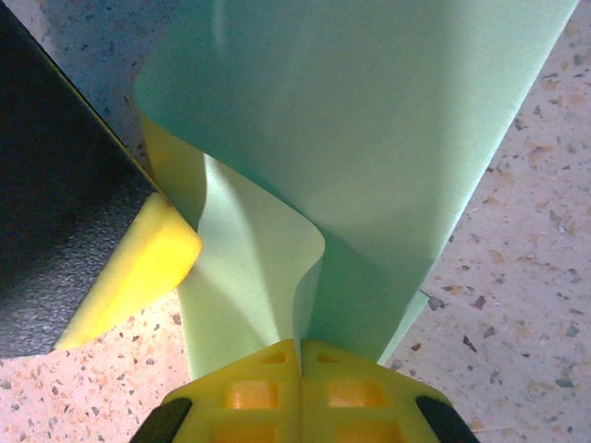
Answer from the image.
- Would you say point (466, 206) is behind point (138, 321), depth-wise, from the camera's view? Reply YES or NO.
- NO
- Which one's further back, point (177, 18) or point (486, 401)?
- point (177, 18)
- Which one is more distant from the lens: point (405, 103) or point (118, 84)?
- point (118, 84)
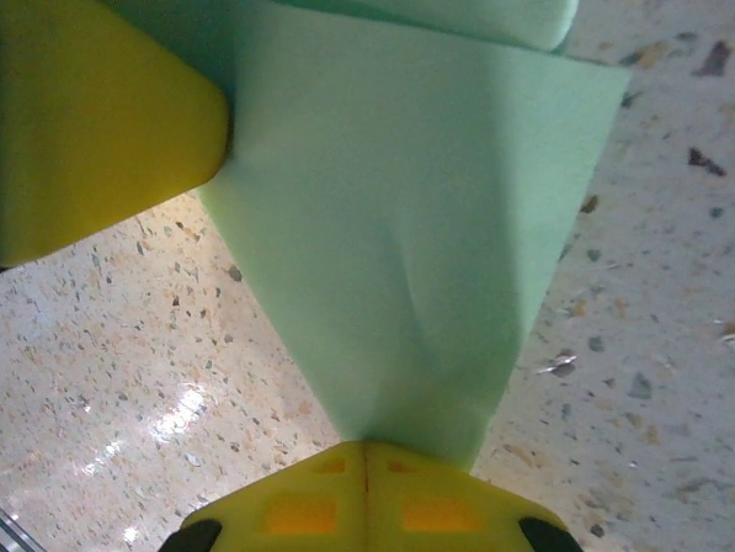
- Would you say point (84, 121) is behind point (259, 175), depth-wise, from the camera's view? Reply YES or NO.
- NO
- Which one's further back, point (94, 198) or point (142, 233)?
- point (142, 233)
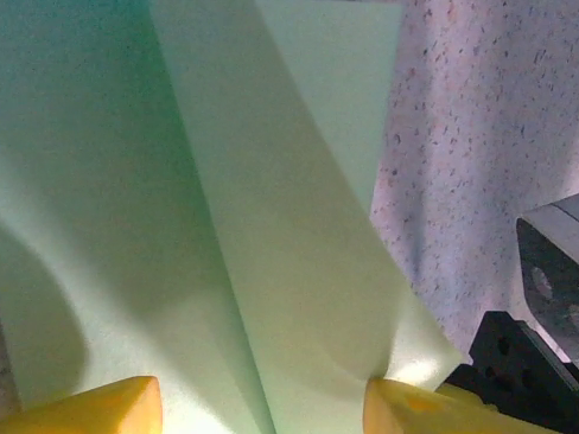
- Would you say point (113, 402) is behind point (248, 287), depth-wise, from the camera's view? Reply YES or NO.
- NO
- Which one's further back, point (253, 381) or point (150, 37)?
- point (253, 381)
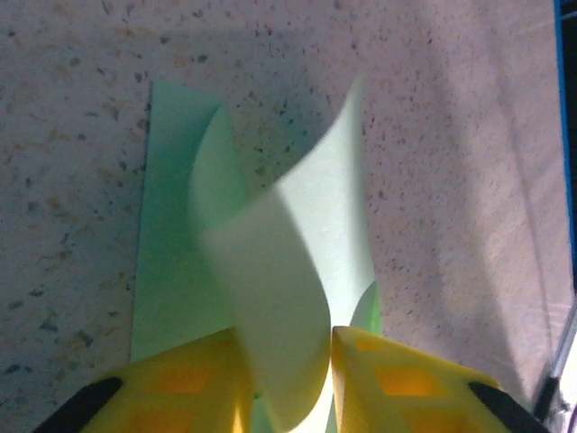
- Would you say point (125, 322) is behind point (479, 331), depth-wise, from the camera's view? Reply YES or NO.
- NO
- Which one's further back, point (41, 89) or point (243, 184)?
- point (243, 184)
